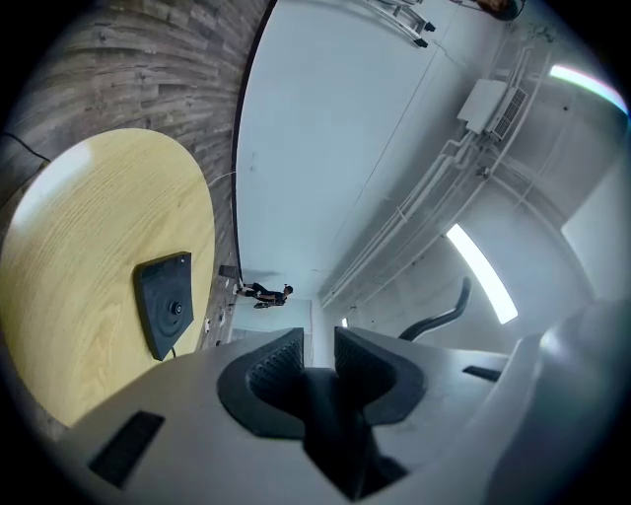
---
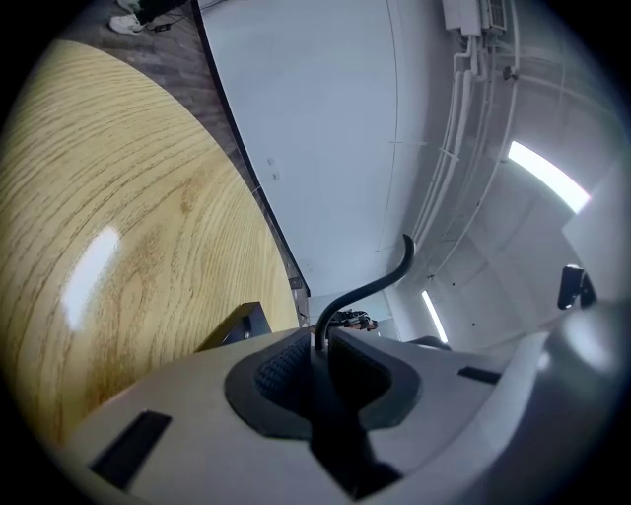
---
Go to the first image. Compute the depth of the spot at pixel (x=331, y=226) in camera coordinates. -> 3.18 meters
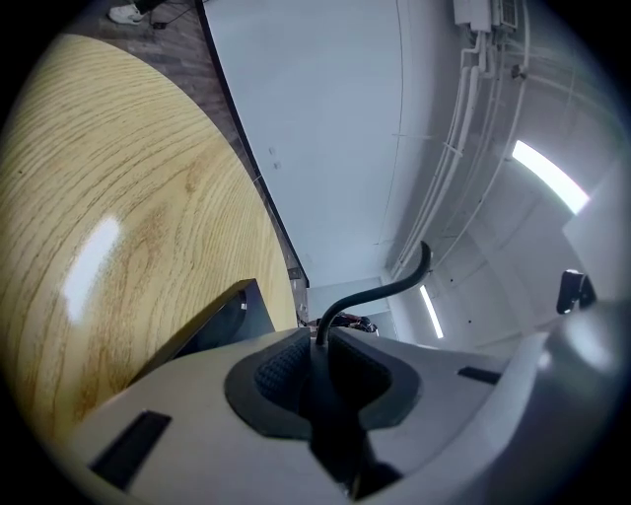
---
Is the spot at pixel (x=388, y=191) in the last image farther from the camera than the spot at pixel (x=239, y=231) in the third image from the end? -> no
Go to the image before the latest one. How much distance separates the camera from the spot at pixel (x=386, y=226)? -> 3.18 meters
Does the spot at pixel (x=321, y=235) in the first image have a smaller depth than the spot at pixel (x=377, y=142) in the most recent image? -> no
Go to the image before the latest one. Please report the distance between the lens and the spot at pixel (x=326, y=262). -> 3.90 meters
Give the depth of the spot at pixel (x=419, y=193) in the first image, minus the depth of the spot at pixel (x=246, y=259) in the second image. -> 1.89 meters
